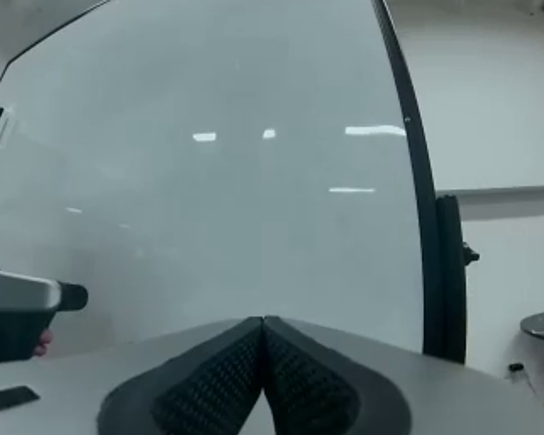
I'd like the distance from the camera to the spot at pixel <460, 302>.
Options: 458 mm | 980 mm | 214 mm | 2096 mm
214 mm

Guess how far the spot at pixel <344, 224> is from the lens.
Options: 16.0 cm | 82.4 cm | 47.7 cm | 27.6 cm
27.6 cm

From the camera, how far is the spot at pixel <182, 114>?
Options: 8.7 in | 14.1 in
14.1 in

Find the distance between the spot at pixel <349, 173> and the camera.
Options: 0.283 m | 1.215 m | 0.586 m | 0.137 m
0.283 m

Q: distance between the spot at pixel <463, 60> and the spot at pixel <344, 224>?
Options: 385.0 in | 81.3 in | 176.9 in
81.3 in

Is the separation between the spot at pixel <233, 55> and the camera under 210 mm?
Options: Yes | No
No

